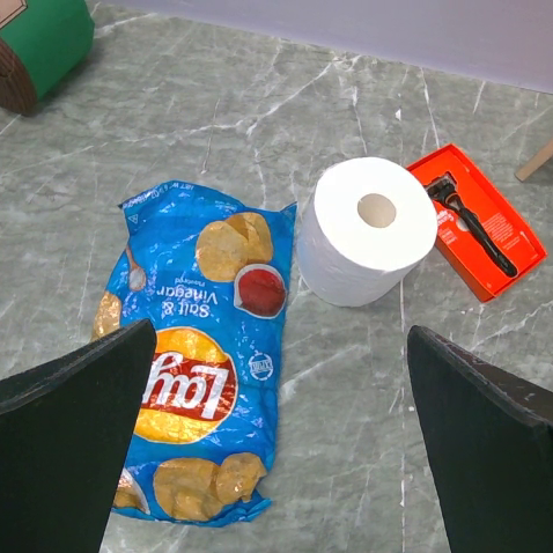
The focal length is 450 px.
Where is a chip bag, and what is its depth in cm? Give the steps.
Location: (201, 268)
Endpoints: (172, 520), (201, 187)
Size in pixels = √((201 − 172)² + (520 − 187)²) = 334 px
Actual size ≈ 28.4 cm
Distance = focal length × actual size / size in pixels = 450 × 28.4 / 334 = 38.3 cm
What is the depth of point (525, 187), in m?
0.560
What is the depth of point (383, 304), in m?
0.470
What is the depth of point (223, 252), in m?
0.417
